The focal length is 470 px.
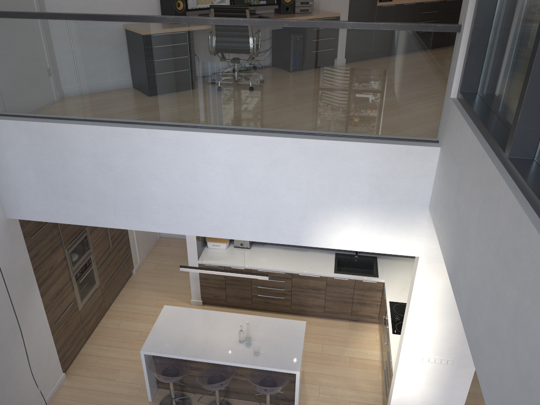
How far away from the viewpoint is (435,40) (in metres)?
3.42

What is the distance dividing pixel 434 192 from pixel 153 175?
243 cm

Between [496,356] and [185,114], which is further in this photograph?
[185,114]

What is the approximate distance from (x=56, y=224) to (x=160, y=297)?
2.40 m

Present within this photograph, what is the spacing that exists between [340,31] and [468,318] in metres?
2.20

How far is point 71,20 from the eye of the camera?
3771mm

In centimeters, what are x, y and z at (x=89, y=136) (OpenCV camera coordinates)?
(-160, -58, 414)

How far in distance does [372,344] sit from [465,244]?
4218 mm

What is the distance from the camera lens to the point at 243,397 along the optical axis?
227 inches

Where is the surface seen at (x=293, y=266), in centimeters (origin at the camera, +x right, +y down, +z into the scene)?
(35, 93, 681)

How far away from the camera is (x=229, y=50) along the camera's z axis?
3691mm

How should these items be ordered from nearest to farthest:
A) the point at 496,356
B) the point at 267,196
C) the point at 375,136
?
the point at 496,356 → the point at 375,136 → the point at 267,196

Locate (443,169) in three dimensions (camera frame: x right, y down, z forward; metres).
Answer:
(1.31, -0.25, 3.54)

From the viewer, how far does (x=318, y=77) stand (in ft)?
12.1

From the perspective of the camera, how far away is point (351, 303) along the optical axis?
683 centimetres

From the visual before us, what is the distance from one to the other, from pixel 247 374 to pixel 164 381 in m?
0.97

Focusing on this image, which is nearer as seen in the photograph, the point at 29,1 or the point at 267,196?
the point at 267,196

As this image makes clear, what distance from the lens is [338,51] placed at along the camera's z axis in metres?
3.57

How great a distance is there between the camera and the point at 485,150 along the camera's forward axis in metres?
2.58

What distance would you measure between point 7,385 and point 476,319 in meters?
4.78

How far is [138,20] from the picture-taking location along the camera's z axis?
3.67 metres

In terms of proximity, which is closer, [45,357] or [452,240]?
[452,240]

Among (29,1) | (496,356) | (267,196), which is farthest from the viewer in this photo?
(29,1)
